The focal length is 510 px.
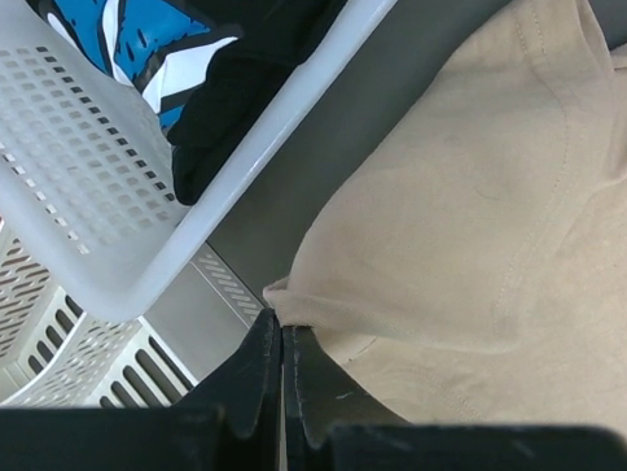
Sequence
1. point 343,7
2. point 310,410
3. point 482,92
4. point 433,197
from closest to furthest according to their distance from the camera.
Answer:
point 310,410, point 343,7, point 433,197, point 482,92

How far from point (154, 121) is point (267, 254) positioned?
0.356 feet

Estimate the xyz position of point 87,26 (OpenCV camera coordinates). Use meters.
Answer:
(-0.138, -0.127, 0.302)

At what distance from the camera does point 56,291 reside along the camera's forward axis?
413 millimetres

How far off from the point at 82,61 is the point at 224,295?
191 mm

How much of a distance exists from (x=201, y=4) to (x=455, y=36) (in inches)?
5.20

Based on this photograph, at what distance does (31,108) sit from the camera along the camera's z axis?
0.307 meters

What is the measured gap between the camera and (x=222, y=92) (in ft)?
0.599

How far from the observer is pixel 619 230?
242mm

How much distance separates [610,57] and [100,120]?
0.290 metres

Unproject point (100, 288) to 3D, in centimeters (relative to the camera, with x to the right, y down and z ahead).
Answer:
(-10.9, 2.7, 25.1)

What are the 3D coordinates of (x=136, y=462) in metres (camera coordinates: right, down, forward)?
(-0.011, 0.015, 0.031)

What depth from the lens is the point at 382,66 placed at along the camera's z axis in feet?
0.896

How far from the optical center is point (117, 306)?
0.800 ft

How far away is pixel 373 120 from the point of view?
11.04 inches

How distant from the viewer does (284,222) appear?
1.038 ft

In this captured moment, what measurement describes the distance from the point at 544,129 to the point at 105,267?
0.717 ft

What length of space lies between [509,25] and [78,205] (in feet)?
0.778

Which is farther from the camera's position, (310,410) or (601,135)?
(601,135)

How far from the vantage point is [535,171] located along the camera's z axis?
8.23 inches

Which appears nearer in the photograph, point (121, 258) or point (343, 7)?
point (343, 7)

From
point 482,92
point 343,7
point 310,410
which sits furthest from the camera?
point 482,92

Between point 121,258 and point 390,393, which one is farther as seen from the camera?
point 390,393
